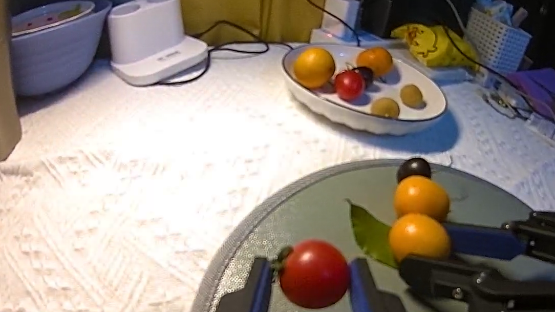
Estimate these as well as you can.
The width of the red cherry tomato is 2.7 centimeters.
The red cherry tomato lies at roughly 10.8 centimeters from the camera.
